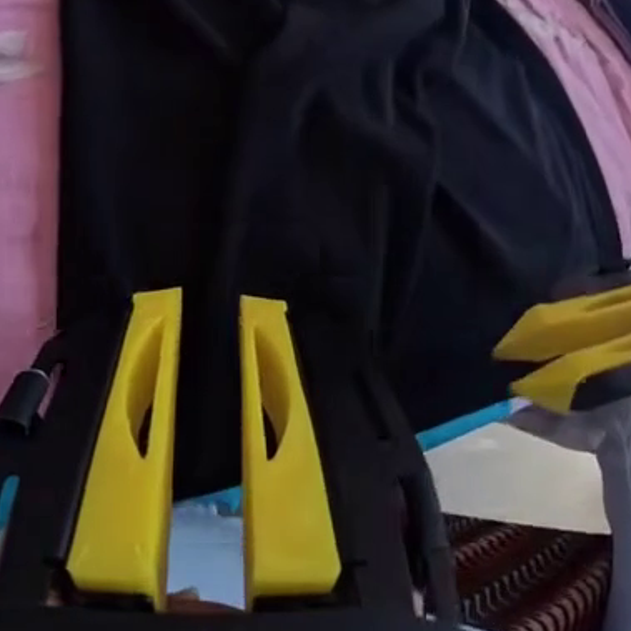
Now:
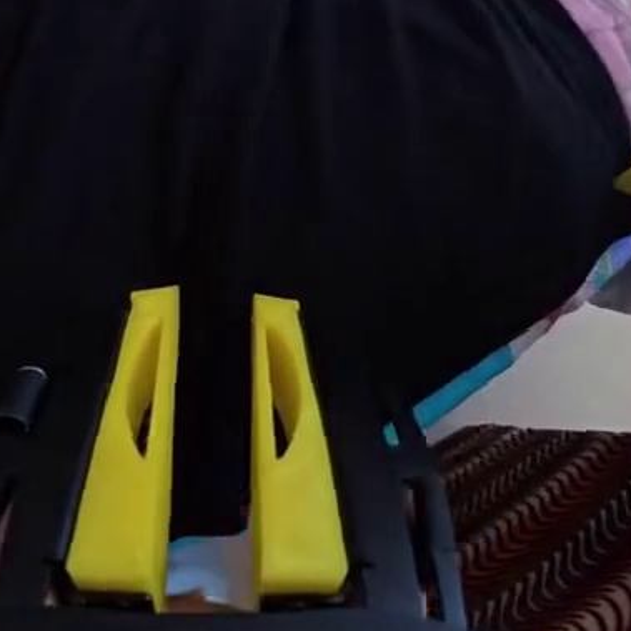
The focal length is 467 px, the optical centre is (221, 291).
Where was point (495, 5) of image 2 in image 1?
[572, 173]
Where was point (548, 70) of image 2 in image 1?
[589, 228]
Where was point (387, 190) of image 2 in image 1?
[496, 260]
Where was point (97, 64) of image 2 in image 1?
[368, 88]
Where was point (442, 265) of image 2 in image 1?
[507, 322]
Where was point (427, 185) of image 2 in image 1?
[515, 267]
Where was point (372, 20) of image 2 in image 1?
[512, 150]
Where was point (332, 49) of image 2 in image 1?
[489, 157]
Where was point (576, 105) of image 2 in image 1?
[598, 257]
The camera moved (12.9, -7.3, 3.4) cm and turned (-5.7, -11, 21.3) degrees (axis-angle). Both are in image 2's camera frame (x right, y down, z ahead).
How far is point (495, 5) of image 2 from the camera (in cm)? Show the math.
Same point in image 1: (572, 173)
Lens distortion: too large to triangulate
Depth ~ 21.0 cm
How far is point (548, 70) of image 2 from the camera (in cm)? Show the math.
Same point in image 1: (589, 228)
Lens distortion: too large to triangulate
Depth ~ 20.8 cm
